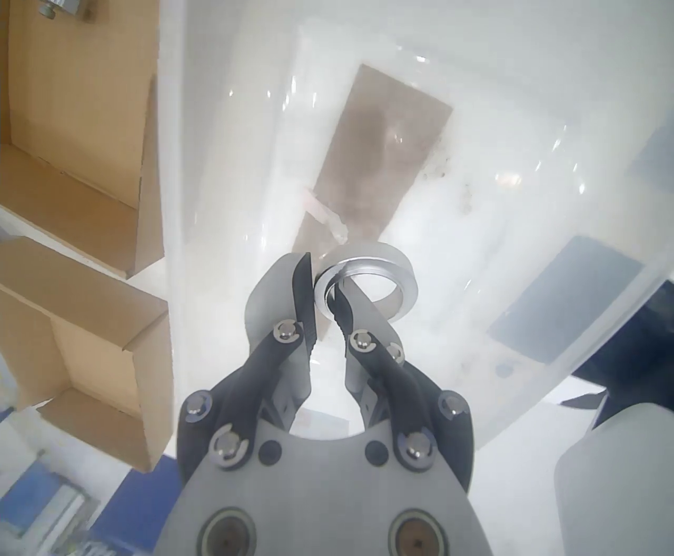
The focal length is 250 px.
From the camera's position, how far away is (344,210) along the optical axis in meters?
0.188

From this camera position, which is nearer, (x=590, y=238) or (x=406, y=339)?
(x=590, y=238)

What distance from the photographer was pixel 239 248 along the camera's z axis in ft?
0.727

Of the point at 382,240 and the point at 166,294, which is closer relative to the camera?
the point at 382,240

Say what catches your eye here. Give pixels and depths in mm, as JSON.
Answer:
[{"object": "tray", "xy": [526, 237], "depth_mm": 175}]

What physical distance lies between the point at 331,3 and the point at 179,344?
0.344 metres

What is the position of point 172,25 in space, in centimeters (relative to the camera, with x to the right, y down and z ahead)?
(-9.9, -16.3, 14.7)

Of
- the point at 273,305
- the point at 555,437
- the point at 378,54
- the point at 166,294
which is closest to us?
the point at 273,305

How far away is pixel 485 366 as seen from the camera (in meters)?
0.234

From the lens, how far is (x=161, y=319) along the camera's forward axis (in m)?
0.256

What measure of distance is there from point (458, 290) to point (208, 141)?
0.225 meters

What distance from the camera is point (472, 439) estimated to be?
6.4cm

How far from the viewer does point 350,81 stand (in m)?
0.149

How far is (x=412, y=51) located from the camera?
0.451ft

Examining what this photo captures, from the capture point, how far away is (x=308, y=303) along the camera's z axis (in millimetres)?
118

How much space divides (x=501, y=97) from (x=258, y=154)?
158 millimetres

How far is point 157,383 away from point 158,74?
1.039ft

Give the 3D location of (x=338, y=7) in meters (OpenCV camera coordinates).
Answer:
(0.007, -0.154, 0.134)
